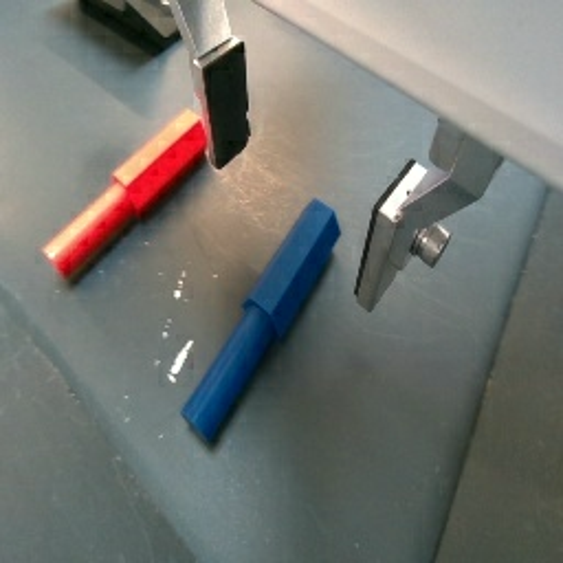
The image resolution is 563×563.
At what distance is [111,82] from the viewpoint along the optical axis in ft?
0.836

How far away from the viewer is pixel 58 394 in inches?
5.49

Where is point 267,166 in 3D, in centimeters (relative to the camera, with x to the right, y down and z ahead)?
(-0.5, -5.4, 21.4)

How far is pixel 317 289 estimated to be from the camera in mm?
175

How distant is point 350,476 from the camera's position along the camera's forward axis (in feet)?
0.449

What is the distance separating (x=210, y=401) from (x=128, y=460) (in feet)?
0.134

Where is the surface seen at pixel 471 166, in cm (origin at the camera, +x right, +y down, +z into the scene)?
(5.0, -2.2, 8.6)

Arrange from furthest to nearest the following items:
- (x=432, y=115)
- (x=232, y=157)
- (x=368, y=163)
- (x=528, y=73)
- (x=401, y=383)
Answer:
(x=432, y=115), (x=368, y=163), (x=232, y=157), (x=401, y=383), (x=528, y=73)

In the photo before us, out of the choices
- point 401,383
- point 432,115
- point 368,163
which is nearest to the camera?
point 401,383

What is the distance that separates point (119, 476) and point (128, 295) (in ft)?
0.231

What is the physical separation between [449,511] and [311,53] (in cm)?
24.6

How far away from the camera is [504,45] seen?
0.054 meters

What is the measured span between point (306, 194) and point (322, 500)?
0.124m

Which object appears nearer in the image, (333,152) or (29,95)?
(333,152)

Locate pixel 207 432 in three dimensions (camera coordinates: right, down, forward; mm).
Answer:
(-26, 44, 132)

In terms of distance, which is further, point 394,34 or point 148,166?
point 148,166

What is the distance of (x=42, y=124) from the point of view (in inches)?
9.26

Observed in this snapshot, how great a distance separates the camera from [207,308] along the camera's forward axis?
171 millimetres

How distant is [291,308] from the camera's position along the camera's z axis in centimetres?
15.5

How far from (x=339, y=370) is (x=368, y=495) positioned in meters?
0.040

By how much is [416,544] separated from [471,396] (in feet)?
0.179

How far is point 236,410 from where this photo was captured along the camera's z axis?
14.9 centimetres

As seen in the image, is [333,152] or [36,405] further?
[333,152]
